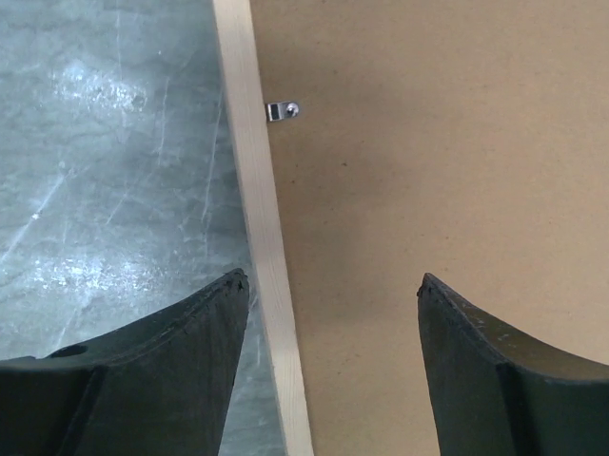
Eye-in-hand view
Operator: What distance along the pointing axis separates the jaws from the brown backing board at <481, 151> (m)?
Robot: 0.103 m.
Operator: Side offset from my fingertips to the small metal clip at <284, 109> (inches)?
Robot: Left 1.0 in.
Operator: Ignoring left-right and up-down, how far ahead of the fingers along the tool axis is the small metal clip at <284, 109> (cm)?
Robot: 8.1 cm.
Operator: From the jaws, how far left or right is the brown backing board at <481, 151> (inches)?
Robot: Right 3.1 in.
